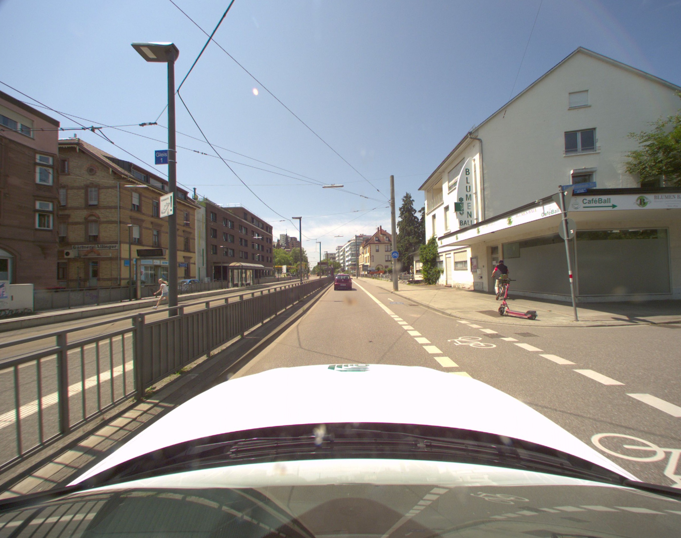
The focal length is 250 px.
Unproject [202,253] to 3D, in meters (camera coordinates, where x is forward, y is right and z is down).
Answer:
(42.30, -23.77, -2.30)

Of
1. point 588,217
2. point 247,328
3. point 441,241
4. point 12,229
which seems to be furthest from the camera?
point 12,229

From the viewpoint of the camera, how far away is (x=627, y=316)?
7100 mm

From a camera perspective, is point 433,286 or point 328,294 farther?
point 433,286

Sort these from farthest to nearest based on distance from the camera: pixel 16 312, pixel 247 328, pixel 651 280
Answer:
pixel 16 312
pixel 651 280
pixel 247 328

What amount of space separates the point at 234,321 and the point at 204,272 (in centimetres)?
4314

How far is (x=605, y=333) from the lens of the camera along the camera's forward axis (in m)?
5.74

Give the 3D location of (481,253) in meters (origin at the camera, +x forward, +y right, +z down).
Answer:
(16.05, 8.58, -0.85)

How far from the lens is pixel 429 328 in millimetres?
6638

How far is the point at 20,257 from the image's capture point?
18291 millimetres

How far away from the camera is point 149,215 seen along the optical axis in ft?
101

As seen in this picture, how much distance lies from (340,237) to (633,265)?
130 feet

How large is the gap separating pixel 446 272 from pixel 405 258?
74.7 ft

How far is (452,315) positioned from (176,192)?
28.1 feet

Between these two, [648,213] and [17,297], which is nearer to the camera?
[648,213]

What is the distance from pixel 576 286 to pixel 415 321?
6.87m

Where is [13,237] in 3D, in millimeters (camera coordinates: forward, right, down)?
(17905, -23337, -2082)

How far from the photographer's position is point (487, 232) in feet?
37.6

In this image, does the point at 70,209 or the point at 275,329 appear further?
the point at 70,209

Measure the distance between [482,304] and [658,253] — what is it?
6.40 meters

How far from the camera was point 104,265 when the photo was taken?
26.5m

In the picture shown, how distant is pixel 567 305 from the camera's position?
9175mm

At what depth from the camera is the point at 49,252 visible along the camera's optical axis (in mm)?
19915
